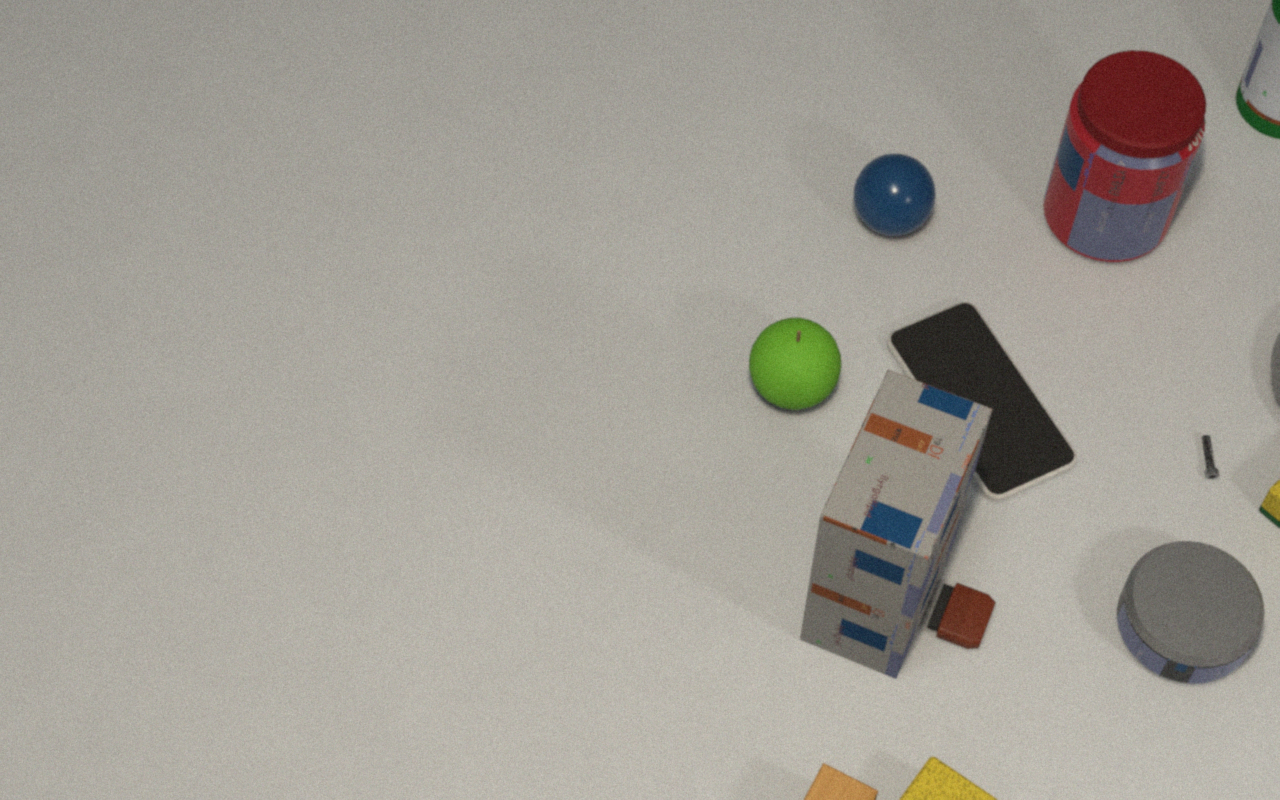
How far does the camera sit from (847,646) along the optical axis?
4.222 ft

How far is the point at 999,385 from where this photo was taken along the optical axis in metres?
1.40

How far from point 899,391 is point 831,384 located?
0.527 feet

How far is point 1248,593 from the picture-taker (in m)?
1.29

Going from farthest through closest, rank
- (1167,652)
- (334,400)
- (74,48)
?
1. (74,48)
2. (334,400)
3. (1167,652)

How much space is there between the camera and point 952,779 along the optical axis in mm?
1230

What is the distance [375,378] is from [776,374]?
270mm

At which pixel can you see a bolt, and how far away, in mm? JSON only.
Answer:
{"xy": [1209, 459], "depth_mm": 1368}

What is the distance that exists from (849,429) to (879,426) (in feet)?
0.63

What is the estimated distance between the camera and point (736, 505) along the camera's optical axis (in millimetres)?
1358

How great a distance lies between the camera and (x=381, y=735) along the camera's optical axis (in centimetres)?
127.5

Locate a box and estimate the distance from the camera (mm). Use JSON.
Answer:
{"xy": [891, 522], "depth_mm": 1164}

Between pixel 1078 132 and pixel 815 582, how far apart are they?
365 millimetres

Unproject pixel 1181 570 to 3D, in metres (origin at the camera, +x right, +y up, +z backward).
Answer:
(0.335, -0.105, -1.296)

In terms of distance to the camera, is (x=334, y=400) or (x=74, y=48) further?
(x=74, y=48)

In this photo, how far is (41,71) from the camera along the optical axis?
5.058 ft

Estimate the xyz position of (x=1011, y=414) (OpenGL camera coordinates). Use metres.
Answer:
(0.245, -0.010, -1.384)

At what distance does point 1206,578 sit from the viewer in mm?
1293

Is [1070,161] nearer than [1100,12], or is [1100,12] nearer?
[1070,161]
